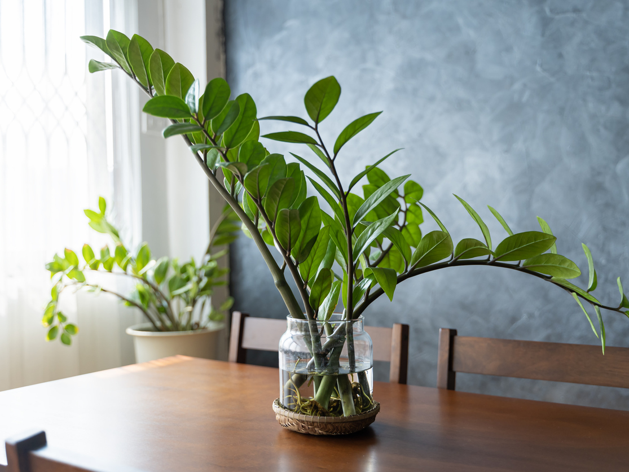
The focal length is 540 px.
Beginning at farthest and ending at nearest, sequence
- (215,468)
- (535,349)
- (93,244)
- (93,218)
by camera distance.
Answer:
(93,244)
(93,218)
(535,349)
(215,468)

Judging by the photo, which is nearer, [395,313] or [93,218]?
[93,218]

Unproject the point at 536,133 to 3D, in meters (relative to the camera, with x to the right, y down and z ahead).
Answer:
(0.81, -0.37, 1.99)

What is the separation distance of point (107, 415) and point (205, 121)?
0.56m

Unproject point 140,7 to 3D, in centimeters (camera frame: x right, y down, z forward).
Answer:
(-80, -104, 244)

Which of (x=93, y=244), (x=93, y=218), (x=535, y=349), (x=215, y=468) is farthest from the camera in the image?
(x=93, y=244)

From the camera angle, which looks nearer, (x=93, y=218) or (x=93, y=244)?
(x=93, y=218)

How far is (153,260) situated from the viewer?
2.12 metres

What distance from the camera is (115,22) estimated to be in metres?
2.32

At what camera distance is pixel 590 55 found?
1.89 meters

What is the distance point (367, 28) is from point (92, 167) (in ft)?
4.23

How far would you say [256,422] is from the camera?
35.1 inches

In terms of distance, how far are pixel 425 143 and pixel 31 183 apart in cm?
151

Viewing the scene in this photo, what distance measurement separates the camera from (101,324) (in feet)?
7.29

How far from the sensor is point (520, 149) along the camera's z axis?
2013 mm

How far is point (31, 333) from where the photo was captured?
195 cm

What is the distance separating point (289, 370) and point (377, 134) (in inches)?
64.4

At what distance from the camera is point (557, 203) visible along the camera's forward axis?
1.95 meters

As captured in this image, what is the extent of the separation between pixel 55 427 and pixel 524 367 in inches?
35.1

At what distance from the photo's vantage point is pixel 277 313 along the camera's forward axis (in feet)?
8.32

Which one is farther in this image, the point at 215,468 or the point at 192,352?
the point at 192,352

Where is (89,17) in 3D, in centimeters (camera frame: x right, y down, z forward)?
(-92, -89, 218)

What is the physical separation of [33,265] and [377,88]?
1528 mm
